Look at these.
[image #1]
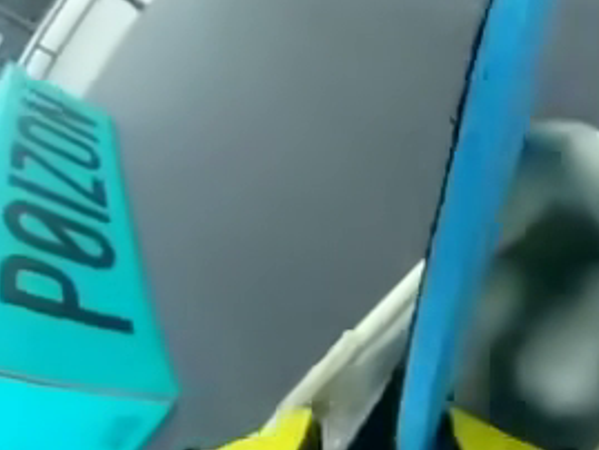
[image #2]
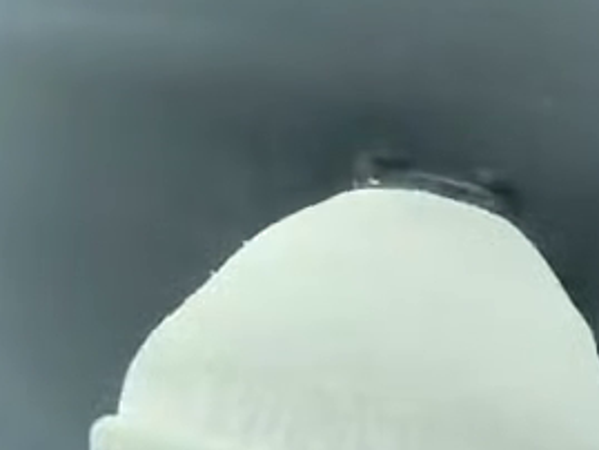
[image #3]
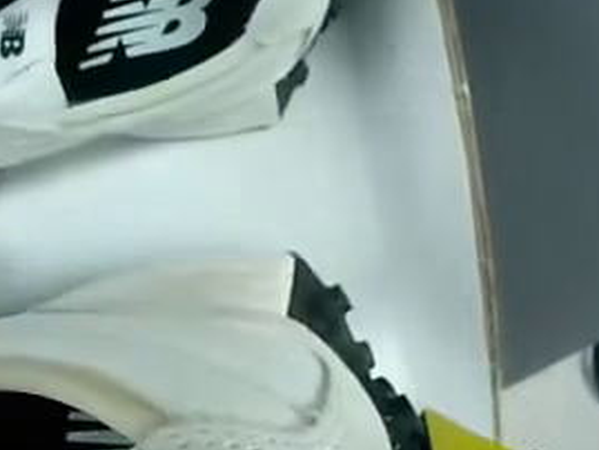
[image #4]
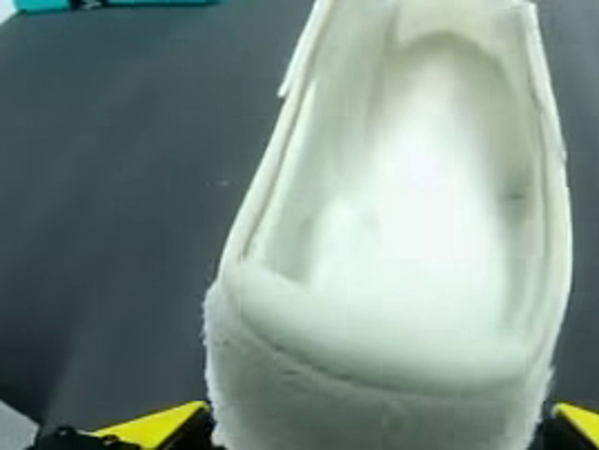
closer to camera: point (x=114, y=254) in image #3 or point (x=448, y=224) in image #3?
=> Point (x=448, y=224) in image #3
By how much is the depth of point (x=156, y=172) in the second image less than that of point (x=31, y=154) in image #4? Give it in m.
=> 0.105m
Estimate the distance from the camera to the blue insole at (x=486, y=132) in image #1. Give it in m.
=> 0.071m
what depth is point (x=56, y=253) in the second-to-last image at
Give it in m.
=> 0.207m
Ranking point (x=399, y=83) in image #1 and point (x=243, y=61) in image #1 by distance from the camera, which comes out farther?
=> Point (x=243, y=61) in image #1
